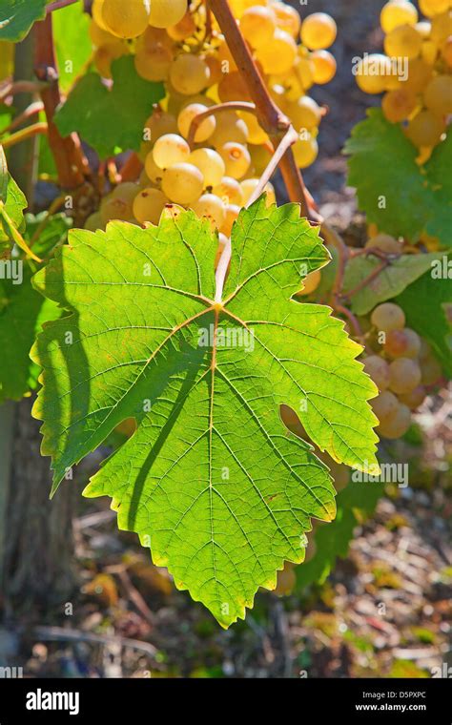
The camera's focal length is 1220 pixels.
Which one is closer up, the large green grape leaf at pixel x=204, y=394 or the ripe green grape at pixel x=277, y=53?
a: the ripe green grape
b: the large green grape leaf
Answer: b
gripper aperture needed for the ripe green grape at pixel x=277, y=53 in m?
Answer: 0.015 metres
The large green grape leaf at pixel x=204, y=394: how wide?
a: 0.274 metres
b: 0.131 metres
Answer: b
